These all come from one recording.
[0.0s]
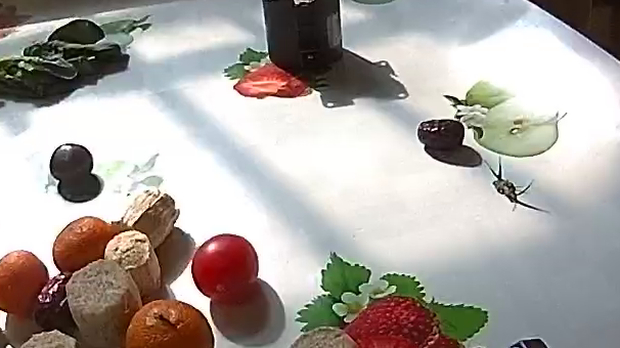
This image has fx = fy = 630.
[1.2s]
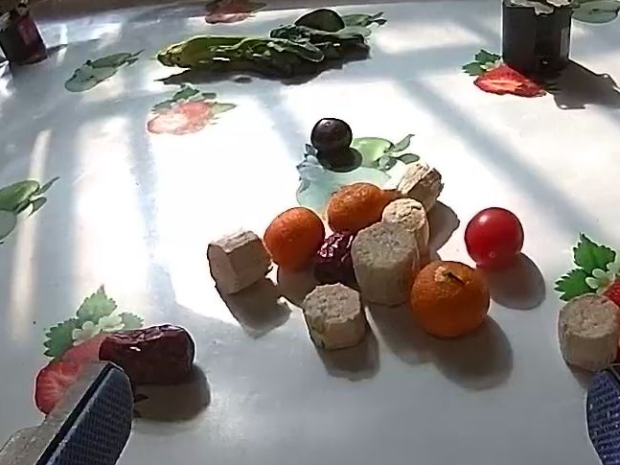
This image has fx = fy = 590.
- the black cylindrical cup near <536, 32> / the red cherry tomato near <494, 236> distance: 23 cm
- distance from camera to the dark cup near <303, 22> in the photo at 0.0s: 43 cm
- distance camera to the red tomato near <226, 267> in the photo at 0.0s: 26 cm
